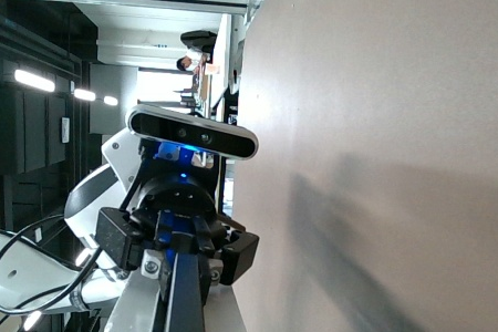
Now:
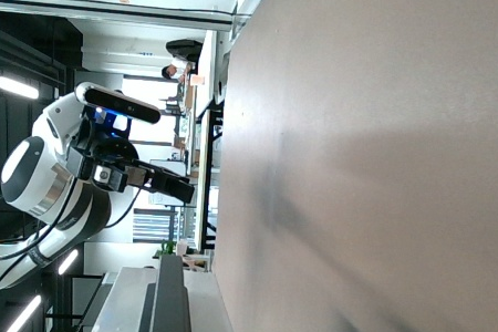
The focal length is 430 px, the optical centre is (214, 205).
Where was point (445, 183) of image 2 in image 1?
[470, 138]
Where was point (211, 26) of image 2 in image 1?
[226, 9]
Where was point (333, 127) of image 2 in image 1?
[350, 97]
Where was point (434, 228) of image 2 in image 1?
[458, 187]
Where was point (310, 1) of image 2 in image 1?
out of view
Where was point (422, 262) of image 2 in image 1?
[444, 225]
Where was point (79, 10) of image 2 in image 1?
out of view
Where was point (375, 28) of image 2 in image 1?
out of view
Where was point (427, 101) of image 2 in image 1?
[451, 54]
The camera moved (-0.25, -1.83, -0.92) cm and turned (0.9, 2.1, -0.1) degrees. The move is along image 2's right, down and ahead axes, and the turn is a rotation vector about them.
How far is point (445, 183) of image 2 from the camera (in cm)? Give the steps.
Match in image 1: (470, 138)
Lens distortion: small
With the camera's turn undone = (470, 138) rotated by (-0.9, -2.1, 0.1) degrees = (449, 147)
Disparity in y = 147 - 183 = -36 px
Pixels from centre = 147 - 205 = -58 px
Depth = (focal length × move down - pixels from centre × move ahead) / disparity = (430 × (-1.83) - (-58) × (-0.92)) / (-36) = (-786.9 - 53.36) / (-36) = -840.26 / (-36) = 23.3 cm
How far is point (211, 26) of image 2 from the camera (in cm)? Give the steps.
Match in image 1: (226, 9)
Lens distortion: small
With the camera's turn undone = (226, 9) rotated by (-0.9, -2.1, 0.1) degrees = (211, 17)
Disparity in y = 17 - 26 = -9 px, too small to triangulate
Estimated depth ≈ 125.3 cm
